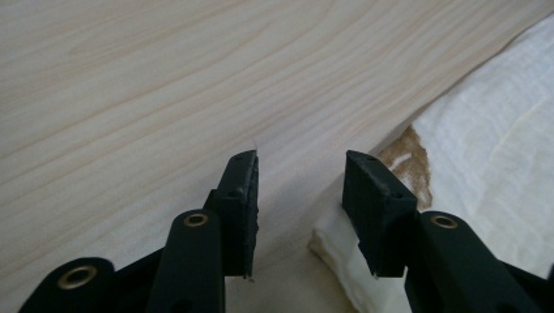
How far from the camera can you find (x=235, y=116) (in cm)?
14.5

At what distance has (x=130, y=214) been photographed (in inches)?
4.69

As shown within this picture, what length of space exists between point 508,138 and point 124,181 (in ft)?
0.617

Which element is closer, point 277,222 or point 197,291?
point 197,291

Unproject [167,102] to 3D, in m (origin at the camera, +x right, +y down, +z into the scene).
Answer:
(-0.057, -0.028, 0.147)

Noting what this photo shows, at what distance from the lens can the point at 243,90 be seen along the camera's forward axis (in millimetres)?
153

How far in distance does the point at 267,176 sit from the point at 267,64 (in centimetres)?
7.0

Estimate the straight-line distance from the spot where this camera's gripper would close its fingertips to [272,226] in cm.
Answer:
2.5

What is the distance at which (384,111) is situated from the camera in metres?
0.149

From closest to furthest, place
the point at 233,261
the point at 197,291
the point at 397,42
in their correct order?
the point at 197,291, the point at 233,261, the point at 397,42

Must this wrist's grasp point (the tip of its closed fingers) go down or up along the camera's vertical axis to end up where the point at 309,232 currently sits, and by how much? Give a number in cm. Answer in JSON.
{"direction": "down", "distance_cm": 2.4}

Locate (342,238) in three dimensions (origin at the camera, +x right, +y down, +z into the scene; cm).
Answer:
(2.3, 2.9, 10.1)

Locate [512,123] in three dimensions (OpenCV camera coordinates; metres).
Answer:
(0.124, -0.018, 0.148)

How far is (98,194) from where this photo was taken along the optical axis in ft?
0.402

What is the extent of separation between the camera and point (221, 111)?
5.74 inches

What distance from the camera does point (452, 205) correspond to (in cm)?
12.5

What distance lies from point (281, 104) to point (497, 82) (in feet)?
0.412

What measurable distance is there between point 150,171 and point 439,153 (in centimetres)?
13.7

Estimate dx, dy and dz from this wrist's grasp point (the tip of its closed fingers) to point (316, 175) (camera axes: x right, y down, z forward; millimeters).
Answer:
(9, 1, 17)

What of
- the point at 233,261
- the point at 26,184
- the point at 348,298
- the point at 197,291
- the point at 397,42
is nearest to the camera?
the point at 197,291

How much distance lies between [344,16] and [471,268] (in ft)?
0.571

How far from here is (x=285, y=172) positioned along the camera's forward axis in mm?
131

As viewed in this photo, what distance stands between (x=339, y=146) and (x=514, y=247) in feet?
0.275

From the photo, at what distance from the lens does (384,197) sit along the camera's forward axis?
0.239 feet

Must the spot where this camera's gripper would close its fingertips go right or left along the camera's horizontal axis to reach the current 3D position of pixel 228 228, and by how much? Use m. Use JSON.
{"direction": "left", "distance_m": 0.022}

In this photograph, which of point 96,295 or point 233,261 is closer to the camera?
point 96,295

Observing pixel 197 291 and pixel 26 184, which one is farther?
pixel 26 184
